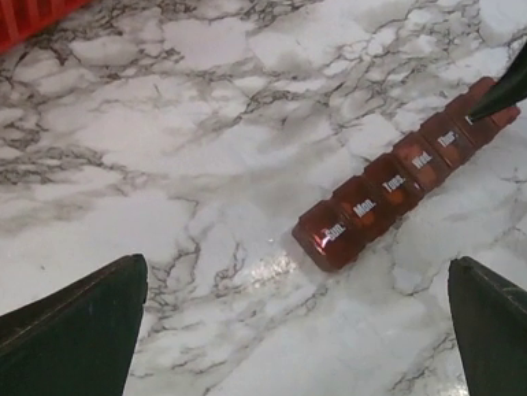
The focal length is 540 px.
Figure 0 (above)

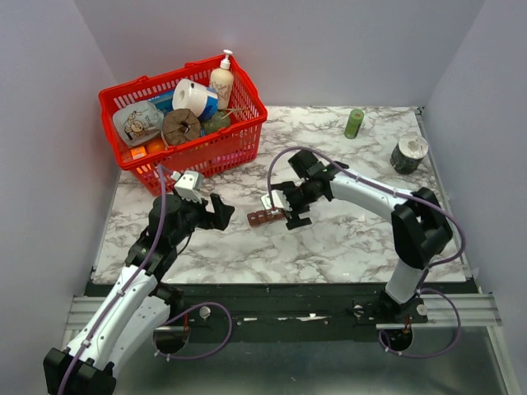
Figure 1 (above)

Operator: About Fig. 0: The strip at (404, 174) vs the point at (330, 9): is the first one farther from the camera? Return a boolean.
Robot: False
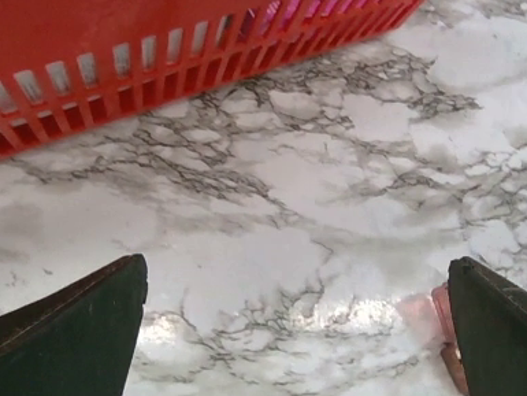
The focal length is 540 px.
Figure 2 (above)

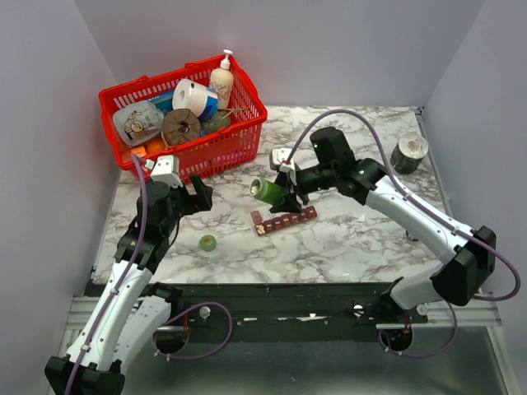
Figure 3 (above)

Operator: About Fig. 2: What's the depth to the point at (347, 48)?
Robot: Roughly 43.9 centimetres from the viewpoint.
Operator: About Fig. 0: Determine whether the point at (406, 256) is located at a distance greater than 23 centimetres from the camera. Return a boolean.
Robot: True
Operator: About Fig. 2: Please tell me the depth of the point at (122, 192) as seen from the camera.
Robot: 36.6 centimetres or so.
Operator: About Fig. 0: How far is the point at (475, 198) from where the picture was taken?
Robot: Roughly 37.8 centimetres from the viewpoint.
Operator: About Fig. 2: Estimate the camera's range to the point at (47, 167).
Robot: Depth: 36.2 centimetres.
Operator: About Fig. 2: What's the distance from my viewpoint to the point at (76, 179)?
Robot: I'd estimate 36.4 centimetres.
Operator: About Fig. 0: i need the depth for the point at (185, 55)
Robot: Looks like 36.9 centimetres.
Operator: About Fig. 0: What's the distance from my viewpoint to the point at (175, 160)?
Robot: Roughly 34.2 centimetres from the viewpoint.
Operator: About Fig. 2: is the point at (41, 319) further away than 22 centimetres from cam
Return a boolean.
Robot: False
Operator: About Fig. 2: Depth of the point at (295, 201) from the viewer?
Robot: 38.6 centimetres, roughly.
